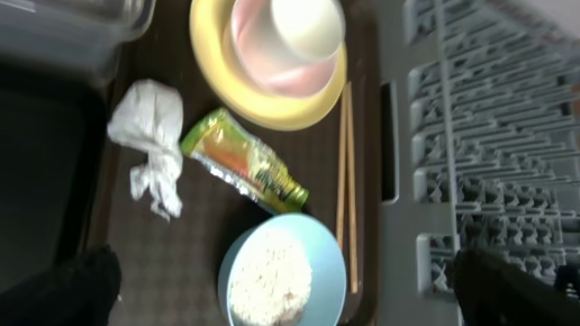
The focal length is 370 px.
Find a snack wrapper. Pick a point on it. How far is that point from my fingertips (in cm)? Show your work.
Where the fingertips would meet: at (282, 266), depth ≈ 9.5 cm
Snack wrapper: at (236, 156), depth ≈ 33.7 cm
Ahead = object depth - fingertip depth = 33.7 - 9.5 = 24.2 cm
Right of the fingertips ≈ -4.5 cm
Down from the fingertips ≈ -1.5 cm
Distance = √(ahead² + right² + down²) = √(24.2² + (-4.5)² + (-1.5)²) = 24.7 cm
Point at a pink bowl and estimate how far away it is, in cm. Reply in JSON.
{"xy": [299, 81], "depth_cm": 34.9}
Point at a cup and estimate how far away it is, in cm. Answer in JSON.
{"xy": [297, 27], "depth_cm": 30.6}
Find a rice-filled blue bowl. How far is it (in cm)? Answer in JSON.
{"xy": [307, 229], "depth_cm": 33.6}
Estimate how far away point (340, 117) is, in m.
0.430
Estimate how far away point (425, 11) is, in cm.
43.0
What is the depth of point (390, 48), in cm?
46.2
